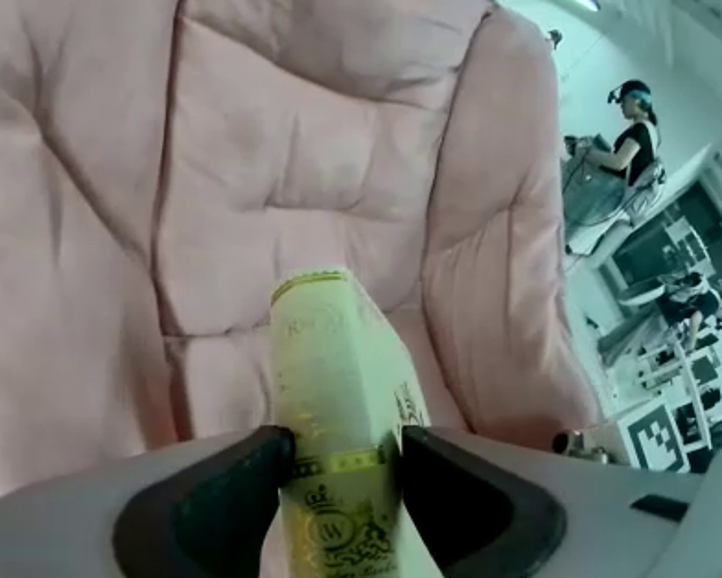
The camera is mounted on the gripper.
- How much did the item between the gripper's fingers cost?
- The photo can't tell us that.
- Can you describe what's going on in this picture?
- A gripper with dark fingers is holding a pale yellowish package with gold decoration in front of a cushioned pink seat. Off to the right, a person wearing headgear is in a bright room, with more equipment and a black-and-white square marker nearby.
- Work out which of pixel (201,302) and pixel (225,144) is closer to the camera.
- Pixel (225,144).
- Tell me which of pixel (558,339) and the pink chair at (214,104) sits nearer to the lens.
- The pink chair at (214,104).
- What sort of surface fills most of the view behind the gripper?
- Pink padded upholstery
